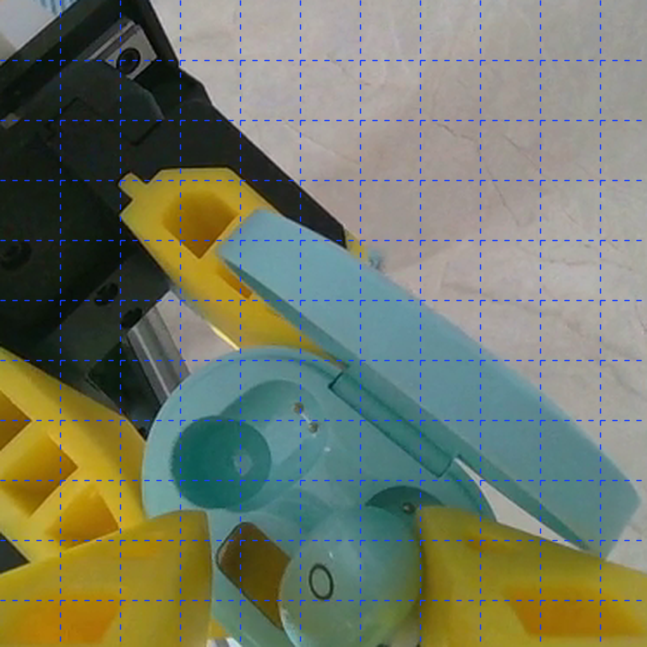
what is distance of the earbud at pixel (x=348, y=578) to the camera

Approximately 8.0 cm.

